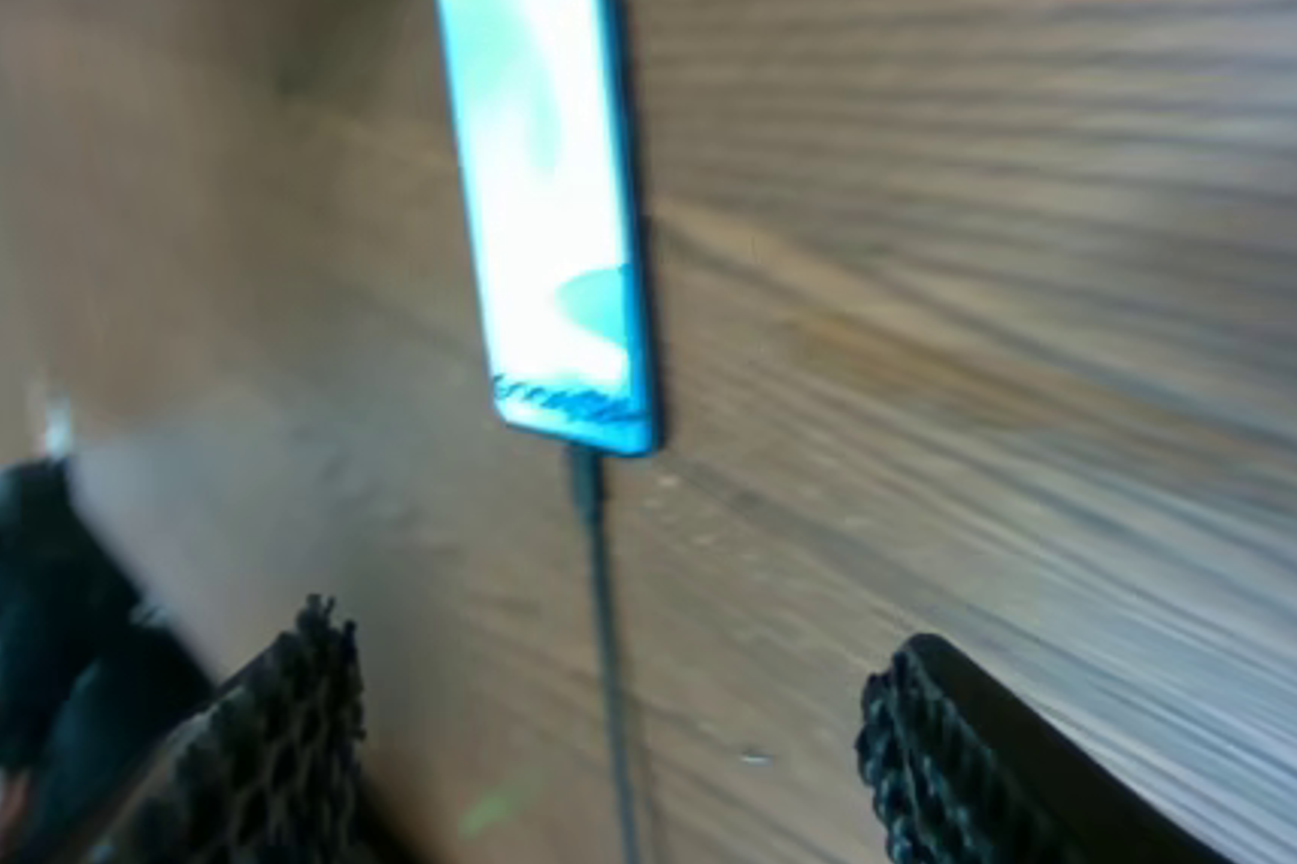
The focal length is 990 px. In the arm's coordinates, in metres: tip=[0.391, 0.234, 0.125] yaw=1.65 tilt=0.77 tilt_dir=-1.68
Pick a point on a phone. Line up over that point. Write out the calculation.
Phone: at (525, 7)
Going straight down, the gripper lands at: (1134, 352)
Error right in the image ≈ -0.170 m
Error up in the image ≈ 0.064 m
Image right, in the arm's axes = (cos(yaw), sin(yaw)) = (cos(1.65), sin(1.65)) = (-0.079, 0.997)
Image up, in the arm's axes = (-sin(yaw), cos(yaw)) = (-0.997, -0.079)
Move = error right × image right + error up × image up = -0.170 × (-0.079, 0.997) + 0.064 × (-0.997, -0.079) = (-0.050, -0.175) m
New position = tip + move = (0.391, 0.234) + (-0.050, -0.175) = (0.341, 0.059) m
Length of the move = √((-0.050)² + (-0.175)²) = 0.182 m
Lined up already (within 0.02 m)? 0.182 ≥ 0.02, so no
